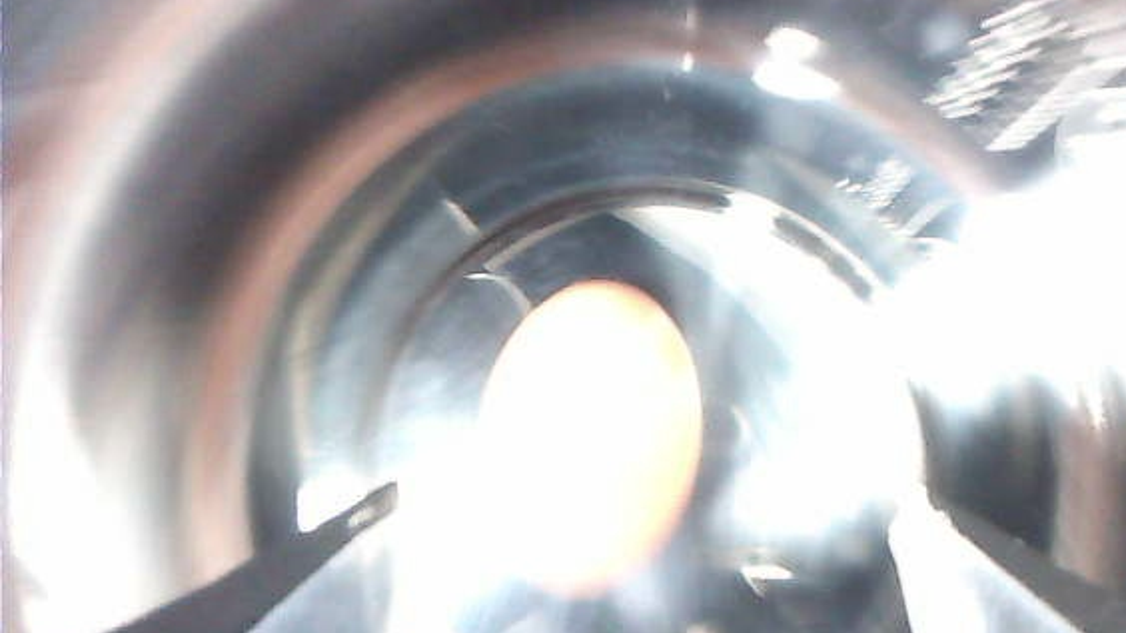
Lengthwise, the brown egg comes in at around 2.2 in.
The distance from the camera to the brown egg is 6.3 in.
The real-world width of the brown egg is close to 1.5 in.
